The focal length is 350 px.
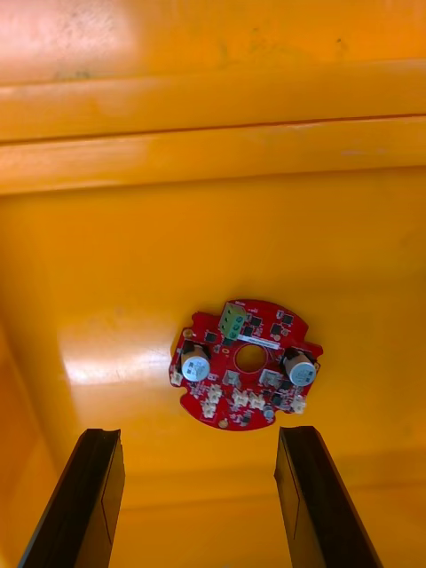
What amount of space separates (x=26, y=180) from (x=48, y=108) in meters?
0.02

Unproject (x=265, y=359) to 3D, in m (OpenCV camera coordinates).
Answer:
(0.038, 0.053, 0.217)

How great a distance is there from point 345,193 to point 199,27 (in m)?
0.10

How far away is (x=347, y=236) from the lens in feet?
0.63

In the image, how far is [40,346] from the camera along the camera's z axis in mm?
214

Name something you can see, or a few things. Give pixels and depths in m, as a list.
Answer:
- round red circuit board (232, 379): 0.216 m

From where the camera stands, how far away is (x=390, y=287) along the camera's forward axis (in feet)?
0.68

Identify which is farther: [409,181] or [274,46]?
[409,181]

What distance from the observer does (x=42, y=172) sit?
4.29 inches

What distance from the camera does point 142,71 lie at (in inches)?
6.06

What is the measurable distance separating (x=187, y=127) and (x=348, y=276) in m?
0.14

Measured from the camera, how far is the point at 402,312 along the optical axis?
0.21m

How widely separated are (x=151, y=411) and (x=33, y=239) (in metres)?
0.14

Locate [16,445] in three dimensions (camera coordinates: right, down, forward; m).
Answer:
(-0.119, 0.107, 0.218)

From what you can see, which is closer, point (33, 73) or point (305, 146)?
point (305, 146)

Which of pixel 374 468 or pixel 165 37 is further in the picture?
pixel 374 468

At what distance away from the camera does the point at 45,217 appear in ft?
0.59

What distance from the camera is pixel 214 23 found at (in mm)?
148
